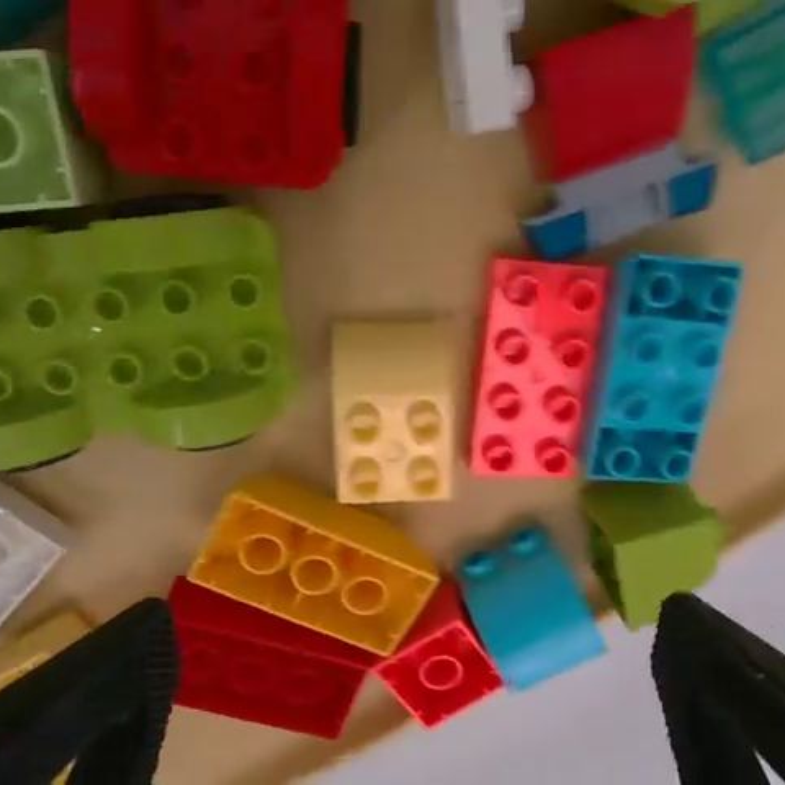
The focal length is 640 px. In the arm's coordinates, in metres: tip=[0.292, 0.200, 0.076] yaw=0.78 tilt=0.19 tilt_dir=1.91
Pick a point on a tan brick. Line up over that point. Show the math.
Tan brick: at (393, 412)
Spot straight below the gripper: (395, 442)
Offset right in the picture ≈ 0.000 m
Offset up in the picture ≈ 0.008 m
Picture right, in the arm's axes = (cos(yaw), sin(yaw)) = (cos(0.78), sin(0.78)) = (0.711, 0.703)
Picture up, in the arm's axes = (-sin(yaw), cos(yaw)) = (-0.703, 0.711)
Move = offset right * picture right + offset up * picture up = 0.000 * (0.711, 0.703) + 0.008 * (-0.703, 0.711) = (-0.006, 0.006) m
New position = tip + move = (0.292, 0.200) + (-0.006, 0.006) = (0.286, 0.206) m
Distance to move = sqrt((-0.006)^2 + 0.006^2) = 0.008 m
Already lined up (within 0.02 m)? 0.008 < 0.02, so yes
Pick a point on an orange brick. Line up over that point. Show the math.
Orange brick: at (314, 565)
Spot straight below the gripper: (395, 442)
Offset right in the picture ≈ -0.025 m
Offset up in the picture ≈ -0.040 m
Picture right, in the arm's axes = (cos(yaw), sin(yaw)) = (cos(0.78), sin(0.78)) = (0.711, 0.703)
Picture up, in the arm's axes = (-sin(yaw), cos(yaw)) = (-0.703, 0.711)
Move = offset right * picture right + offset up * picture up = -0.025 * (0.711, 0.703) + (-0.040) * (-0.703, 0.711) = (0.010, -0.046) m
New position = tip + move = (0.292, 0.200) + (0.010, -0.046) = (0.302, 0.154) m
Distance to move = sqrt(0.010^2 + (-0.046)^2) = 0.047 m
Already lined up (within 0.02 m)? 0.047 >= 0.02, so no
